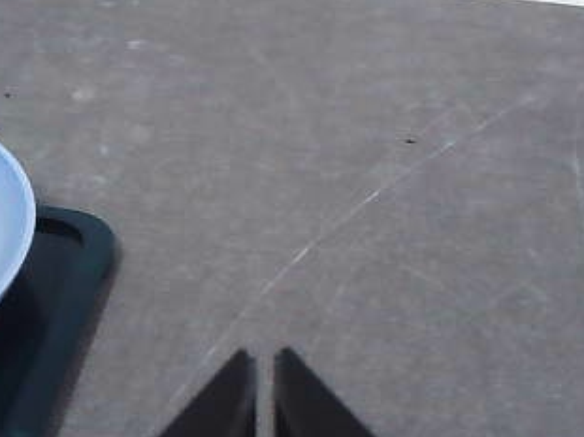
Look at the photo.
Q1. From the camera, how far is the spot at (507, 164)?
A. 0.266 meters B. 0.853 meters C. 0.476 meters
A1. C

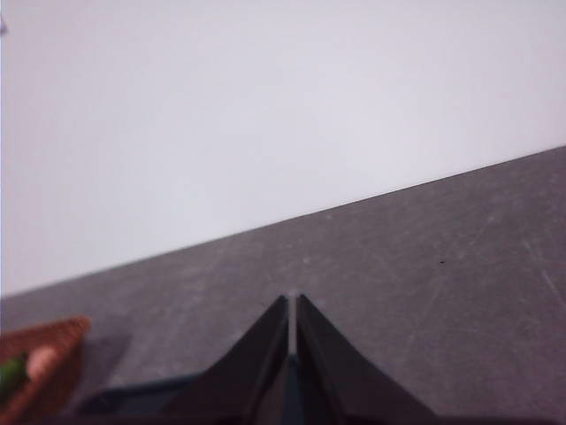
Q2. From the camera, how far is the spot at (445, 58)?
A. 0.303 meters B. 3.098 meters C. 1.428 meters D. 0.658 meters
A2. D

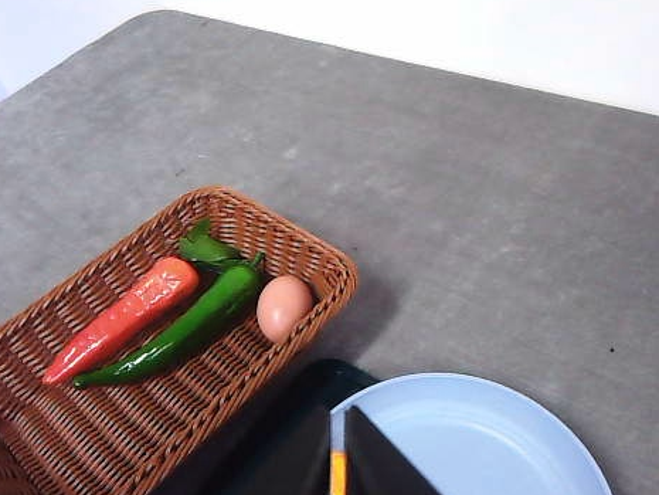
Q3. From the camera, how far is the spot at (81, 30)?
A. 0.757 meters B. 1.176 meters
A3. B

